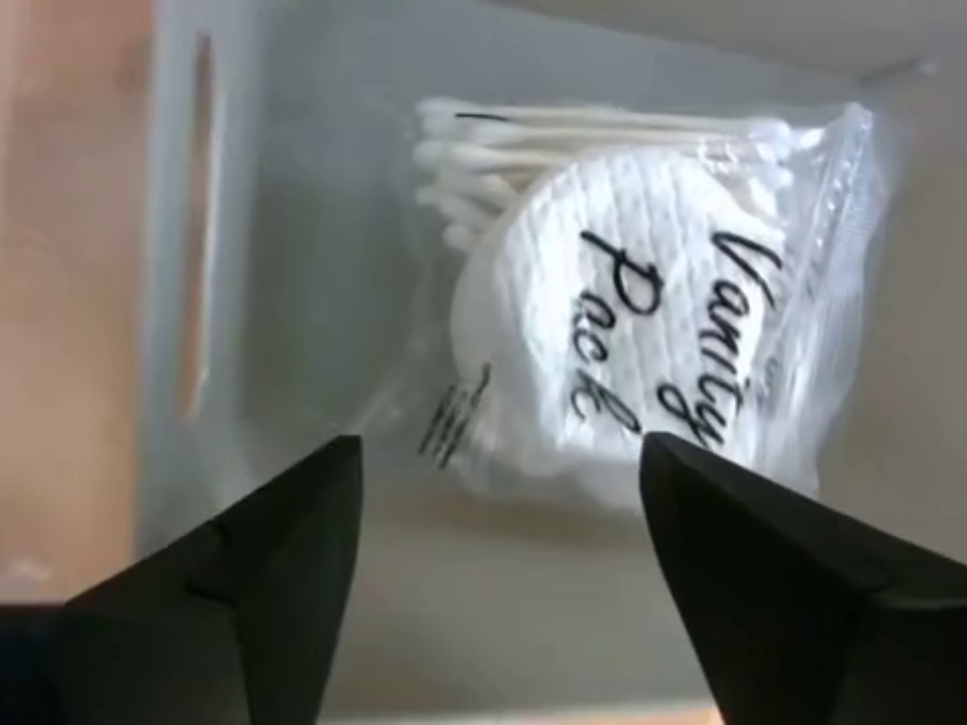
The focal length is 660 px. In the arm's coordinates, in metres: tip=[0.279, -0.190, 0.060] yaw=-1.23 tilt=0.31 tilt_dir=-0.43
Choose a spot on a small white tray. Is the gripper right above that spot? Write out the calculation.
Small white tray: at (299, 121)
Where the gripper would land: (436, 395)
Offset right in the picture ≈ -0.034 m
Offset up in the picture ≈ 0.068 m
Picture right, in the arm's axes = (cos(yaw), sin(yaw)) = (cos(-1.23), sin(-1.23)) = (0.334, -0.942)
Picture up, in the arm's axes = (-sin(yaw), cos(yaw)) = (0.942, 0.334)
Move = offset right × picture right + offset up × picture up = -0.034 × (0.334, -0.942) + 0.068 × (0.942, 0.334) = (0.053, 0.055) m
Target = tip + move = (0.279, -0.190) + (0.053, 0.055) = (0.332, -0.135) m
Distance to move = √(0.053² + 0.055²) = 0.076 m
Lined up (within 0.02 m)? 0.076 ≥ 0.02, so no
